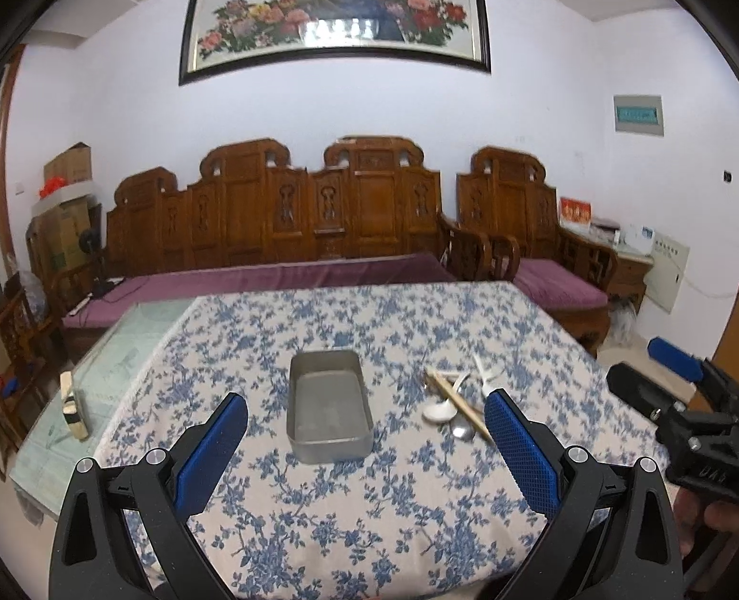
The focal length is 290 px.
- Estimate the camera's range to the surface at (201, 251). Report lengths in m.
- 1.428m
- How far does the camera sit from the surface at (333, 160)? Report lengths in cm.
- 140.3cm
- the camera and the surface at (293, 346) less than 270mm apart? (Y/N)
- N
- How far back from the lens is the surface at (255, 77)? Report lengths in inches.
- 46.1in
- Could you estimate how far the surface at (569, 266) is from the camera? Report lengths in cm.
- 143.6cm
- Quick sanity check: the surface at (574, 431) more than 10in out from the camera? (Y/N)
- Y
